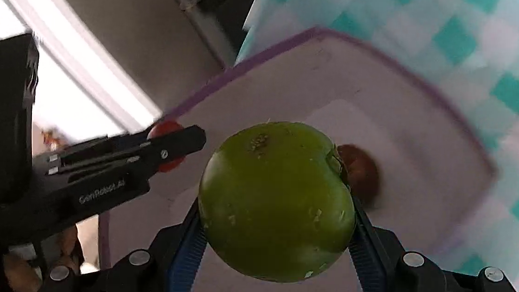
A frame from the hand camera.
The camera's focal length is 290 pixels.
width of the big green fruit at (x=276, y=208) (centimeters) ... 5.0
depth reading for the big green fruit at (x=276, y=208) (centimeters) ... 8.3
